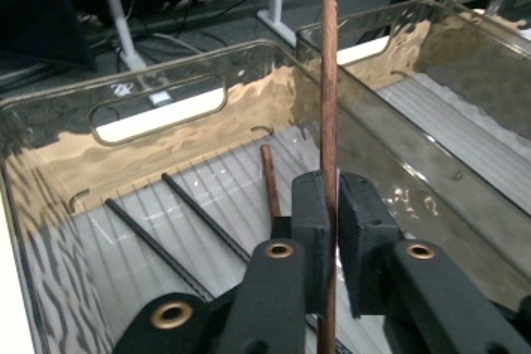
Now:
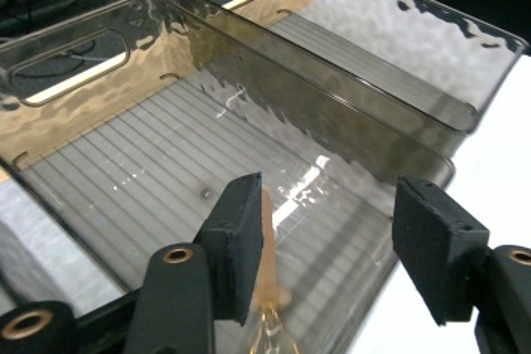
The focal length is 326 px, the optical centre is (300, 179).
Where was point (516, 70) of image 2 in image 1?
out of view
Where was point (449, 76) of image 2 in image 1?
out of view
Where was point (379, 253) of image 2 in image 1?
out of view
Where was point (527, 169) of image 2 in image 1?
out of view
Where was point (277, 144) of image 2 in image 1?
[506, 148]
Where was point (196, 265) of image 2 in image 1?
on the gripper
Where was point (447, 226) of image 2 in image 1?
on the gripper
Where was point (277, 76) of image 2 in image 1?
out of view
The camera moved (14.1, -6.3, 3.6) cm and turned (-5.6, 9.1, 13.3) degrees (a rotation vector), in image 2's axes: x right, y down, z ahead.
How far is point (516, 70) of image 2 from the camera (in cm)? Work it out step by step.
In image 1: out of view, so can't triangulate
Depth ≈ 37.1 cm
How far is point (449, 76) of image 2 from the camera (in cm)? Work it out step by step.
In image 1: out of view, so can't triangulate
Depth ≈ 32.3 cm
